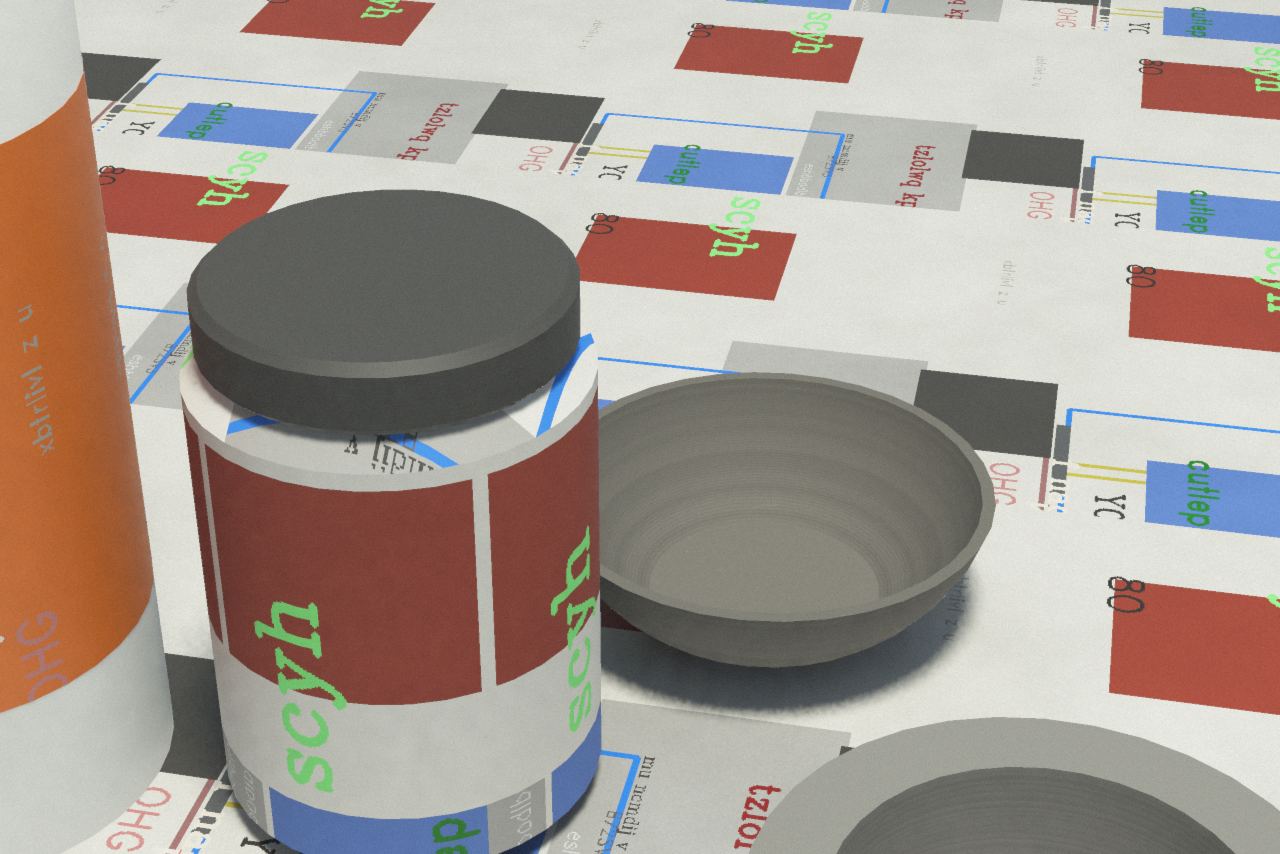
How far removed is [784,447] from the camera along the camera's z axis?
0.559 metres

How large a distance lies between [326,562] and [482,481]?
33 millimetres

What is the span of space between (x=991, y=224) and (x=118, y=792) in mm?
355

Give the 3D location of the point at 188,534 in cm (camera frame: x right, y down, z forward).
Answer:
(-11.3, 2.7, 55.7)

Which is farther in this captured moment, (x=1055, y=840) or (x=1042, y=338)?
(x=1042, y=338)

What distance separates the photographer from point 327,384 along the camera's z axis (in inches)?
15.35

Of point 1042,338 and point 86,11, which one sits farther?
point 86,11

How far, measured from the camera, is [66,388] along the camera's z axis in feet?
1.366

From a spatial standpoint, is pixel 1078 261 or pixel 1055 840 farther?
pixel 1078 261

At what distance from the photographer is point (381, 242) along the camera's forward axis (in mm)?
428

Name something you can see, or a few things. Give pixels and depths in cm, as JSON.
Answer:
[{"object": "jar", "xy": [398, 520], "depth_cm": 40.1}]

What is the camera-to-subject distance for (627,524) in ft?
1.775

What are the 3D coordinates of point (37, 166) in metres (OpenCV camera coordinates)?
(-0.107, -0.046, 0.394)

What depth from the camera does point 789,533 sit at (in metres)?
0.550

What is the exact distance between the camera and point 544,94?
0.792 meters

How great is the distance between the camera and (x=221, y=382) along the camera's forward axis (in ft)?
1.324

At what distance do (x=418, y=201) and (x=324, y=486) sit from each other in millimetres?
73

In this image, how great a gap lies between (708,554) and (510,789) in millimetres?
116
